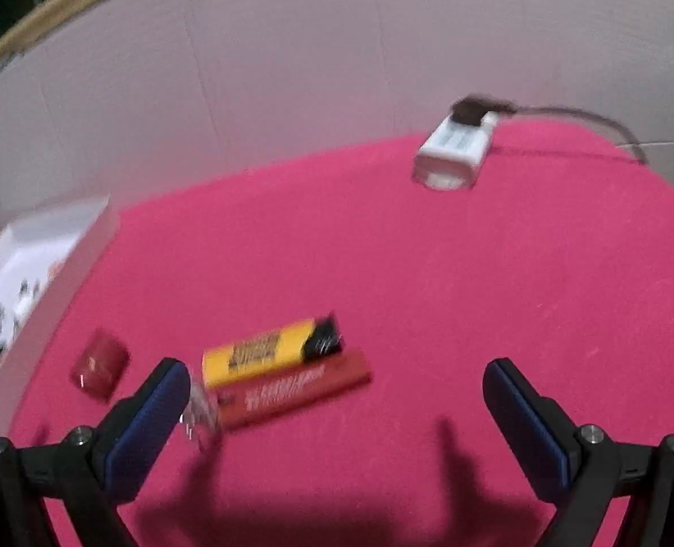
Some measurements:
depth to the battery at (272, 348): 18.4 centimeters
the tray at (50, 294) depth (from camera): 22.9 centimeters
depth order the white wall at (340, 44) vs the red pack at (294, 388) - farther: the white wall
